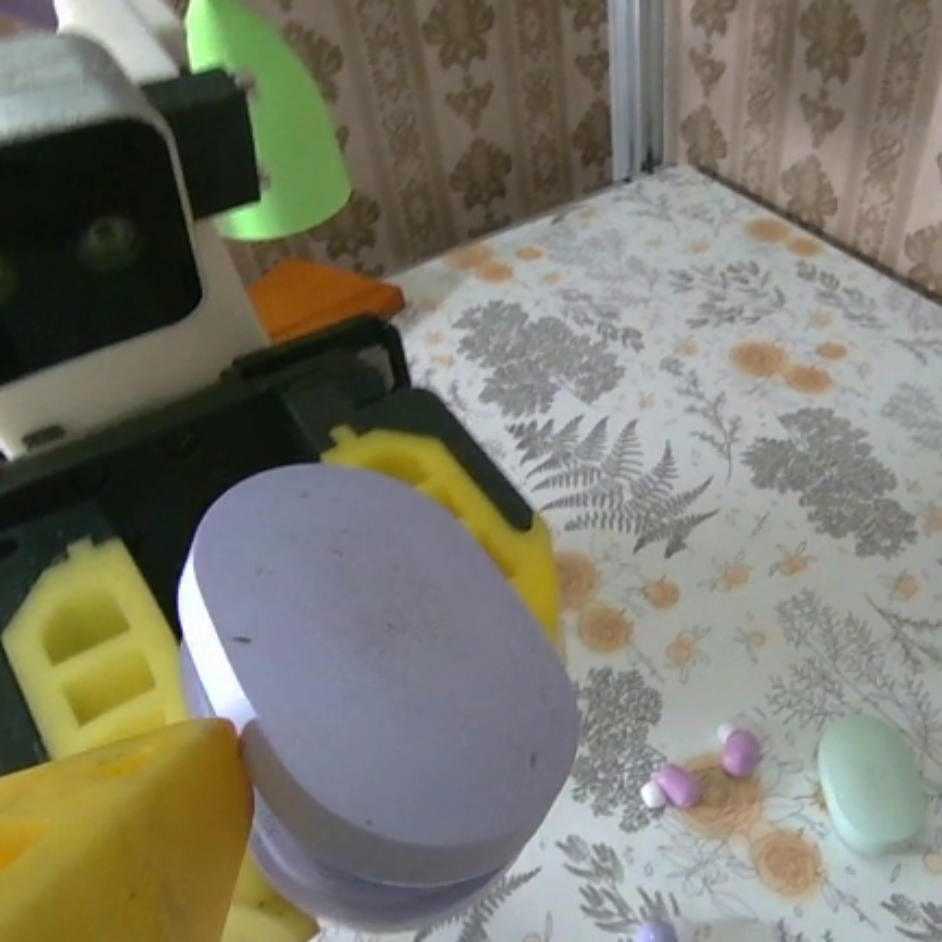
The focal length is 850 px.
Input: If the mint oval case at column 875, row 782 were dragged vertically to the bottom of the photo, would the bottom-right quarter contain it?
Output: yes
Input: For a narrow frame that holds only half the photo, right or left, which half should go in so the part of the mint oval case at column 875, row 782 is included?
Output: right
